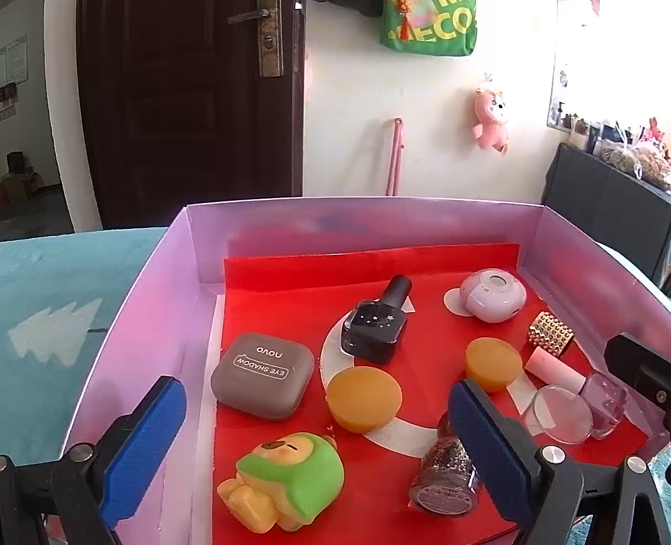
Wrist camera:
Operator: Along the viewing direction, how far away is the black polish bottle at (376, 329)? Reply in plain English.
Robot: Looks like 193 millimeters.
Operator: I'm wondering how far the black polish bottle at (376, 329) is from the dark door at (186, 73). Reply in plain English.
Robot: I'd say 896 millimeters.
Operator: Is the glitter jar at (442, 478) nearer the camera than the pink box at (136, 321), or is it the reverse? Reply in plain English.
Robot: The glitter jar sits closer.
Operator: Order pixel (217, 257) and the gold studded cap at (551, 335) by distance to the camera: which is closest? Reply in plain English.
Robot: The nearer one is the gold studded cap at (551, 335).
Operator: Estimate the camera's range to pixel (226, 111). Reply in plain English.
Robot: Roughly 790 millimeters.
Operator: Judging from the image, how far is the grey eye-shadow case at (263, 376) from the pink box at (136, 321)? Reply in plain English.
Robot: Just about 68 millimeters.
